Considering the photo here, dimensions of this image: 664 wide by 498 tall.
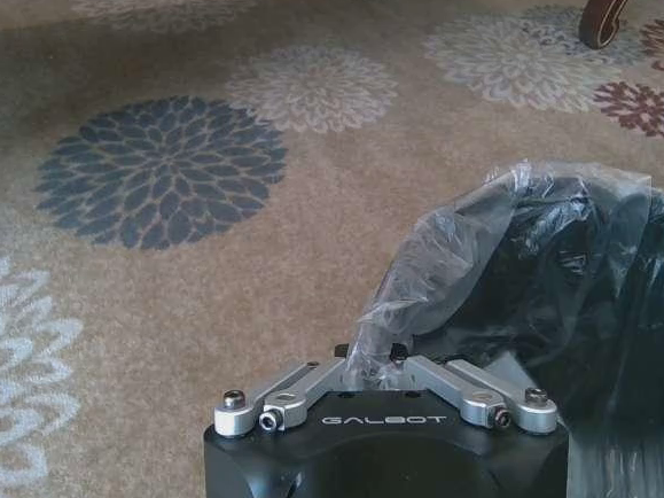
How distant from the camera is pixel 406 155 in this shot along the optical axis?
0.761 meters

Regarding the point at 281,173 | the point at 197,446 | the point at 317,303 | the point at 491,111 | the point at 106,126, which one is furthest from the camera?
the point at 491,111

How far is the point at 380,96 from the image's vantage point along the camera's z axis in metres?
0.877

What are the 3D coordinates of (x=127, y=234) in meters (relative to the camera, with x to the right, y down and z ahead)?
(-0.277, -0.019, 0.621)

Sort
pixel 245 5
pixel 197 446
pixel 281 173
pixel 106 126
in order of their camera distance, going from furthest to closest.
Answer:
pixel 245 5
pixel 106 126
pixel 281 173
pixel 197 446

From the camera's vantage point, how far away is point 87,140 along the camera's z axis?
2.468 ft

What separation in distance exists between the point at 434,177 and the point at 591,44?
26.92 inches

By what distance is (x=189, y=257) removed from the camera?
600 mm

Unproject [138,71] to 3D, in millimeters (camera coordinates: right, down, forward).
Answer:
(-383, -351, 901)

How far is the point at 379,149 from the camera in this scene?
0.768 m

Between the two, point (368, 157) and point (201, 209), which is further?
point (368, 157)

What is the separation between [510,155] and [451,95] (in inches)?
7.85

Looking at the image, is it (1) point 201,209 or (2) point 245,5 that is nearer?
(1) point 201,209

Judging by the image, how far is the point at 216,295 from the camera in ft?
1.845

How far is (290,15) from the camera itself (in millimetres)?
1103

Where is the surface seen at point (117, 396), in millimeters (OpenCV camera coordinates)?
(-223, 154, 476)

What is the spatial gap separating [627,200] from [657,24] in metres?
1.349

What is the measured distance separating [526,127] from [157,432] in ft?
2.541

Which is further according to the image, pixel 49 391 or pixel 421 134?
pixel 421 134

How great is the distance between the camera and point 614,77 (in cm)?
97.9

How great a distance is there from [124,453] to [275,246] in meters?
0.296

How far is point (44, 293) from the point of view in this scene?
55.5cm

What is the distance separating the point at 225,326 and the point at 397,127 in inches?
18.88
